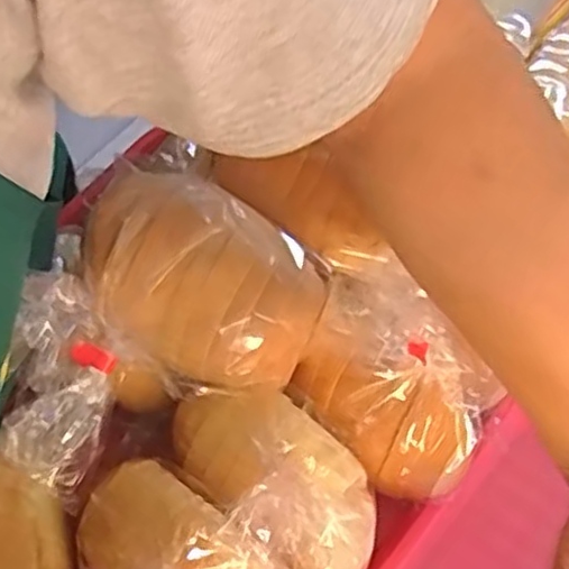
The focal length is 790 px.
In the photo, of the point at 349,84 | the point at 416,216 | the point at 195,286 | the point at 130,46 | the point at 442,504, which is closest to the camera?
the point at 130,46

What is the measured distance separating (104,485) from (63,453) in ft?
0.085

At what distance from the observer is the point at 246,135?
0.915 feet

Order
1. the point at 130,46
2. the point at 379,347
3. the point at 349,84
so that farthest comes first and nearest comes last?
the point at 379,347 > the point at 349,84 > the point at 130,46

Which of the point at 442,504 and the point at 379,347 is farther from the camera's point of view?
the point at 442,504

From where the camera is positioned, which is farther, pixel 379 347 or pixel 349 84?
pixel 379 347

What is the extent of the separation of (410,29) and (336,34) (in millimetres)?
36

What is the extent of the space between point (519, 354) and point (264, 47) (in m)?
0.167

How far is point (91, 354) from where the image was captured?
1.232 feet

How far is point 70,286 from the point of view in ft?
1.138

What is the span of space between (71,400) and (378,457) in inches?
6.23

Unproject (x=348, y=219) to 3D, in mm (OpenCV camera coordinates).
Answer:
(31, -32, 401)

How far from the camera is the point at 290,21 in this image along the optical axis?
0.240 meters

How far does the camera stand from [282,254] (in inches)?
14.93

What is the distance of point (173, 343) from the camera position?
14.32 inches

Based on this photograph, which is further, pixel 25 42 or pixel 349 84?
pixel 349 84

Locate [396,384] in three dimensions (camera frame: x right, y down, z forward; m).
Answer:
(0.055, 0.050, 0.391)

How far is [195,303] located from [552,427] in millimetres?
165

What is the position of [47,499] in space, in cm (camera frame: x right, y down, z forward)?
(-12.3, 11.2, 39.3)

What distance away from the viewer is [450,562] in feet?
1.416

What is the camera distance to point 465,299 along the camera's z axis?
0.331 metres

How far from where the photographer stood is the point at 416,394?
0.393m

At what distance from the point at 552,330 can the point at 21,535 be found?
0.268 metres
